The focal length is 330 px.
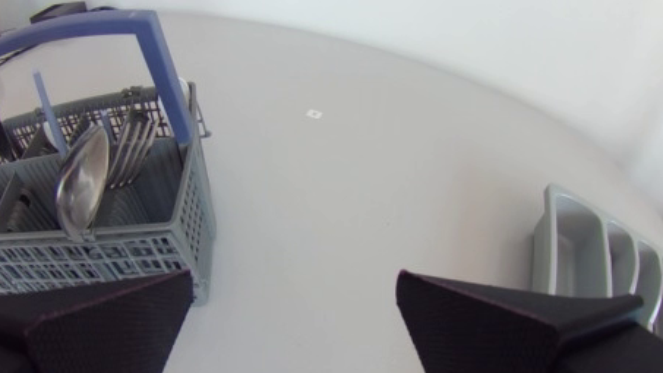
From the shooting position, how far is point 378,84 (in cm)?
51.1

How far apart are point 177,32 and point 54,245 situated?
2.022 ft

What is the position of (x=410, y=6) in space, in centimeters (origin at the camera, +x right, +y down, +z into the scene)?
(15.2, -32.9, 53.8)

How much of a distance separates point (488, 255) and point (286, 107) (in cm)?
31.2

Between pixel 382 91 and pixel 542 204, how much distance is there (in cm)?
28.6

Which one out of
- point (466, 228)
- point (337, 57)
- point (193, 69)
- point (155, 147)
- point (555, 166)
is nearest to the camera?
point (155, 147)

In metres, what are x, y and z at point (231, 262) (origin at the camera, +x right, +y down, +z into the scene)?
(-0.086, 0.067, 0.277)

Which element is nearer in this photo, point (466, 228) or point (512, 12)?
point (466, 228)

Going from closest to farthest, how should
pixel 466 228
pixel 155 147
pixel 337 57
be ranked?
1. pixel 155 147
2. pixel 466 228
3. pixel 337 57

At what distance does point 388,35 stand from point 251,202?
0.454 meters

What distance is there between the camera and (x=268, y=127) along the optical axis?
406 mm

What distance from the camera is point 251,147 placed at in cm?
37.9

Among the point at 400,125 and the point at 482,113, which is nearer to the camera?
the point at 400,125

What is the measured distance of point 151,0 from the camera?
70.0 cm

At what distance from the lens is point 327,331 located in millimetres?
246

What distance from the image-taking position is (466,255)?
0.310 m

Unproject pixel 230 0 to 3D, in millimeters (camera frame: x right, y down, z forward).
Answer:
(-219, -425, 646)

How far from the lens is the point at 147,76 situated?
47.5cm

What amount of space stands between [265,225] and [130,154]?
0.146 meters

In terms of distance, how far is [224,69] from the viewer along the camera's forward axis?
0.499 metres

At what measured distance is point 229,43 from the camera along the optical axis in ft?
1.877

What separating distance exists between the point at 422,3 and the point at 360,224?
0.444 metres

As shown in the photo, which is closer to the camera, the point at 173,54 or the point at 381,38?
the point at 173,54
